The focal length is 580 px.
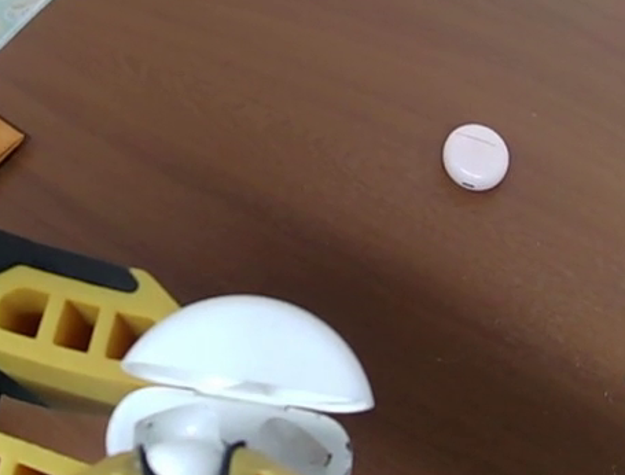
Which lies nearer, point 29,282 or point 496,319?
point 29,282

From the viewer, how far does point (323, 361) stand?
107mm

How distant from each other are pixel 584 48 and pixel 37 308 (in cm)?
50.0

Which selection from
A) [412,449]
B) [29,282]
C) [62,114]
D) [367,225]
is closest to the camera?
[29,282]

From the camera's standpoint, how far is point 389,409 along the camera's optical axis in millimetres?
332

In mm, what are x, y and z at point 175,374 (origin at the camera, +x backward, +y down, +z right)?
(-100, 25, -24)

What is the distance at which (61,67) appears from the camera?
47.8cm

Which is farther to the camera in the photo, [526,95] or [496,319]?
[526,95]

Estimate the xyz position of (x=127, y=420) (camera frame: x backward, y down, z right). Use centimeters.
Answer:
(-10.0, 3.5, -3.3)

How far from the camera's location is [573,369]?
0.335m

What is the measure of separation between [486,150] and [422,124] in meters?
0.060

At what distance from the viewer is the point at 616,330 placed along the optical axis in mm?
344

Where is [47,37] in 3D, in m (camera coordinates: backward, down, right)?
(-0.501, -0.196, -0.256)

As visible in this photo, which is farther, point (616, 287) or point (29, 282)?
point (616, 287)

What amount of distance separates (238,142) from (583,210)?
267 millimetres

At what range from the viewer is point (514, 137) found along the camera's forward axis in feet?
1.372

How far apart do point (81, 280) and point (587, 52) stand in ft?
1.597

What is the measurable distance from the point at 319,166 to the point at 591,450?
0.278 m

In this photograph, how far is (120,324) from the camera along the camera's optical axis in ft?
0.399

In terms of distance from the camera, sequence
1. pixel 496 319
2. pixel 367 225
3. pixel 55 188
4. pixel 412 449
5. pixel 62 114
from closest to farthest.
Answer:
pixel 412 449 → pixel 496 319 → pixel 367 225 → pixel 55 188 → pixel 62 114

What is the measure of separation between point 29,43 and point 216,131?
0.240 metres

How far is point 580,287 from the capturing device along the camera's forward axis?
360mm

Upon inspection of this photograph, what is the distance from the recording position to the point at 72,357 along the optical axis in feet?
0.372
